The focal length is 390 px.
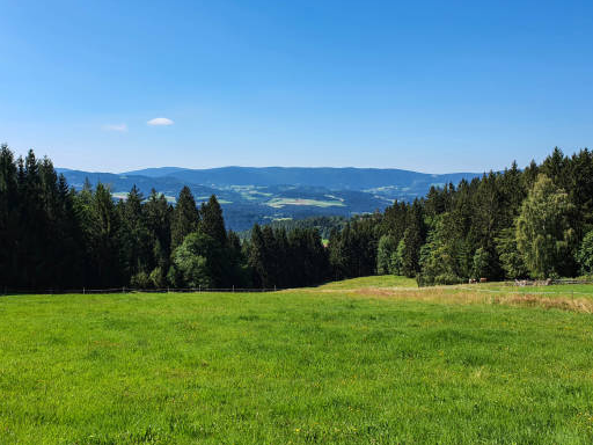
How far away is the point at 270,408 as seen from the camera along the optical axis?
9286 mm

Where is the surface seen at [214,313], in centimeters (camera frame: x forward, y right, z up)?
(2352, -488, -544)

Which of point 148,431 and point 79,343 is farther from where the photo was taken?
point 79,343

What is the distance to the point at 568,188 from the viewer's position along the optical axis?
7092cm

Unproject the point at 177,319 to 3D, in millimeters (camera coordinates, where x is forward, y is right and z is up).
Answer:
(20883, -6295, -5131)

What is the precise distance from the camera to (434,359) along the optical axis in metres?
13.5

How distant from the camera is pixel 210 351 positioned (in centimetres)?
1435

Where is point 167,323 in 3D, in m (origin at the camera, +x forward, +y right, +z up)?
(19.77, -6.48, -5.09)

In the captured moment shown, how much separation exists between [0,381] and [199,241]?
219 ft

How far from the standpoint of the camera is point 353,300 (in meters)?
32.9

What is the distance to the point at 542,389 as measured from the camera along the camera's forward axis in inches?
408

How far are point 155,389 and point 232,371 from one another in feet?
8.23

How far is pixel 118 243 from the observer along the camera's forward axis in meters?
63.8

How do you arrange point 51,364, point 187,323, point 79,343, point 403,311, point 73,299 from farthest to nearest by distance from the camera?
point 73,299, point 403,311, point 187,323, point 79,343, point 51,364

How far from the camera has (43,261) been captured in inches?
1981

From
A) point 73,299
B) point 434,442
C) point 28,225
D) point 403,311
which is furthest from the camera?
point 28,225

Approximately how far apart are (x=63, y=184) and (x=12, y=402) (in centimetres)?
6506

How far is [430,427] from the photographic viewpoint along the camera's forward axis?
8.13 m

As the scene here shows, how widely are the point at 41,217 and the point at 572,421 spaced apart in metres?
60.2

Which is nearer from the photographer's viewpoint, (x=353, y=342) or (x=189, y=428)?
(x=189, y=428)

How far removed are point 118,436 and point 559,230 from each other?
251 feet

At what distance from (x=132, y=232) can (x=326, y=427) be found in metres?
73.4

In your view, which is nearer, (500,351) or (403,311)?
(500,351)
